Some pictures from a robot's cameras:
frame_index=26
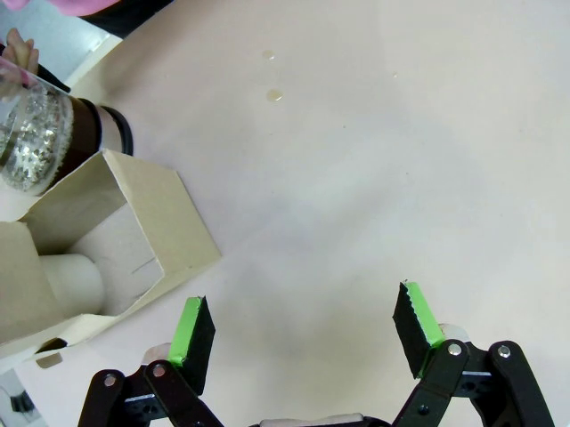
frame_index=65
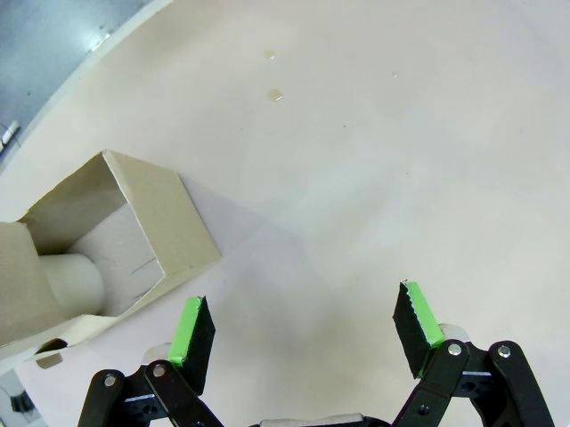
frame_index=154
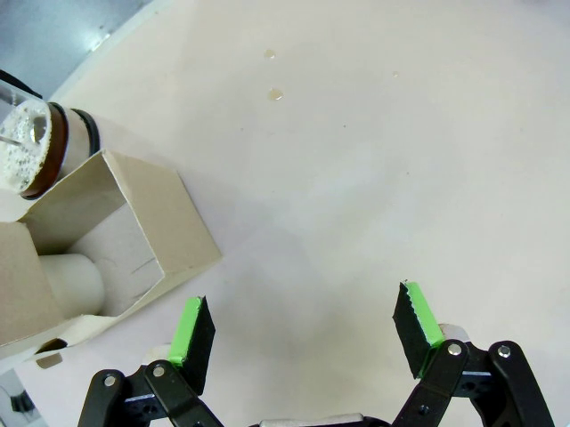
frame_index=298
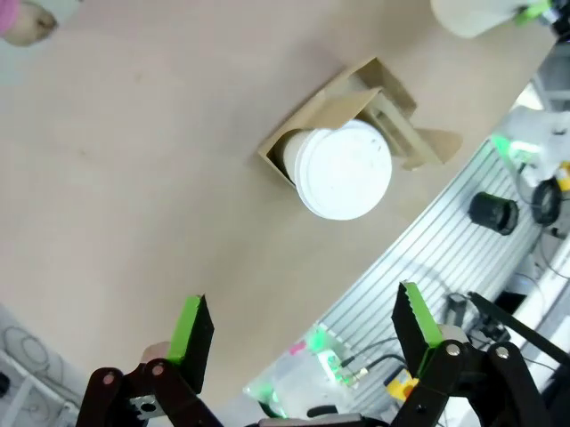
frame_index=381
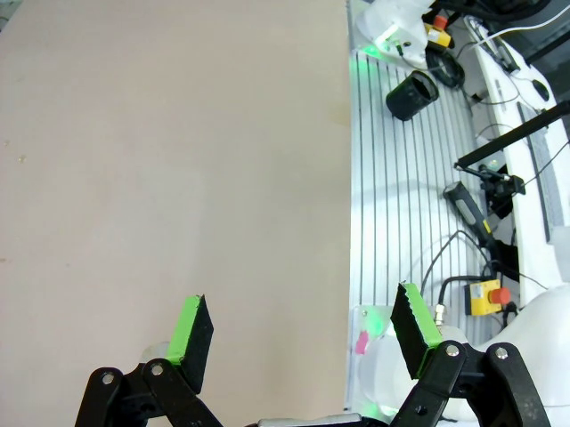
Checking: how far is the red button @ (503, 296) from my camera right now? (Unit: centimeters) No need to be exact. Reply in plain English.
The scene depth at the red button @ (503, 296) is 58 centimetres.

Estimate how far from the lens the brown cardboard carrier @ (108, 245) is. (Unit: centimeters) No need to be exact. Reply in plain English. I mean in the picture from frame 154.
As far as I can tell, the brown cardboard carrier @ (108, 245) is 26 centimetres from the camera.

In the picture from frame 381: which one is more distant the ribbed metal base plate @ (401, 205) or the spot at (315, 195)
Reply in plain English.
Checking the ribbed metal base plate @ (401, 205) against the spot at (315, 195), the farther from the camera turns out to be the ribbed metal base plate @ (401, 205).

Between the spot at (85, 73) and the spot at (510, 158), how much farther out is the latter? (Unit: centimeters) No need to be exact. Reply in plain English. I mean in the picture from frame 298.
Along the optical axis, the spot at (510, 158) is offset behind the spot at (85, 73) by 31 centimetres.

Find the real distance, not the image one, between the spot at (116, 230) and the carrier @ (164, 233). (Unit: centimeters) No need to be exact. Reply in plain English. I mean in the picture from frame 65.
The actual distance between the spot at (116, 230) and the carrier @ (164, 233) is close to 12 centimetres.

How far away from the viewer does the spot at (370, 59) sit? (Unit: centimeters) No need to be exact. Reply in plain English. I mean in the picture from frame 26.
The spot at (370, 59) is at a depth of 24 centimetres.

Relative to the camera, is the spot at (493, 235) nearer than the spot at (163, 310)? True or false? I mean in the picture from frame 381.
False.

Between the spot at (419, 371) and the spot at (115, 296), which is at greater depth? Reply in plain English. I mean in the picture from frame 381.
Of the spot at (419, 371) and the spot at (115, 296), the one sitting further away is the spot at (115, 296).

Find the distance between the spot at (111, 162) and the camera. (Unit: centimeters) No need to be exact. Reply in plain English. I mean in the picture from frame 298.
Seen from the camera, the spot at (111, 162) lies at a depth of 39 centimetres.

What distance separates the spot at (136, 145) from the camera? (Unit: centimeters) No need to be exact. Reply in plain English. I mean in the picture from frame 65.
From where the picture was taken, the spot at (136, 145) is about 26 centimetres away.

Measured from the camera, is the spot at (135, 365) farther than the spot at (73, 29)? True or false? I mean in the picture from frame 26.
False.

